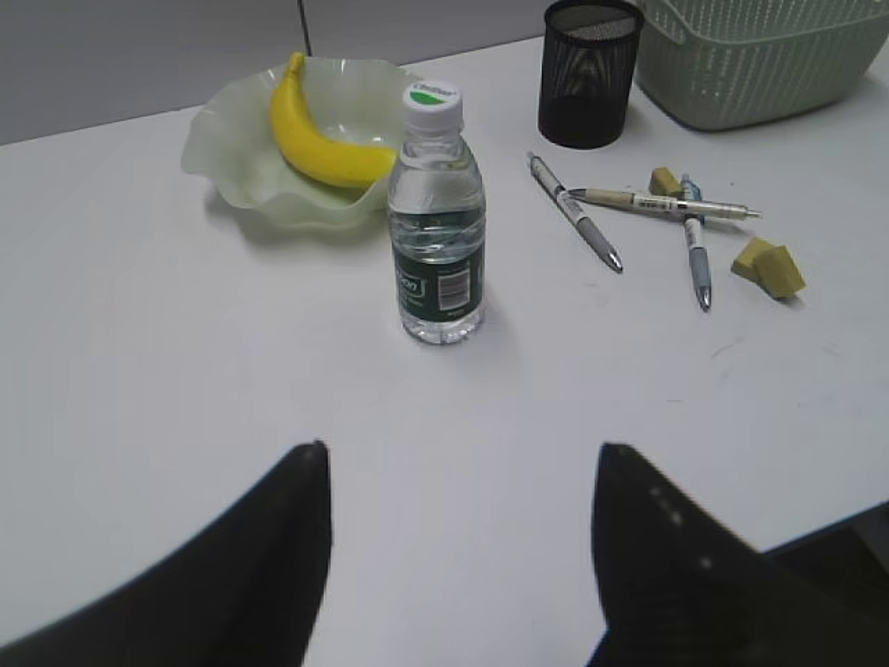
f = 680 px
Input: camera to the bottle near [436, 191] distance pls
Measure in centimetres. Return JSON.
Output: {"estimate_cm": 36.9}
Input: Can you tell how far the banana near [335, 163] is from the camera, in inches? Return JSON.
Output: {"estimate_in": 21.3}
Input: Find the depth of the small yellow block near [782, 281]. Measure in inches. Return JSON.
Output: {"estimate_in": 18.1}
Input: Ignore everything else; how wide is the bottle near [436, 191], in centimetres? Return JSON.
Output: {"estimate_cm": 5.6}
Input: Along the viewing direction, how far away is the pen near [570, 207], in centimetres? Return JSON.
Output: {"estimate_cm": 53.2}
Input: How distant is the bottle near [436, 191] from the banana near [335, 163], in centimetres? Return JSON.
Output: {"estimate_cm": 19.6}
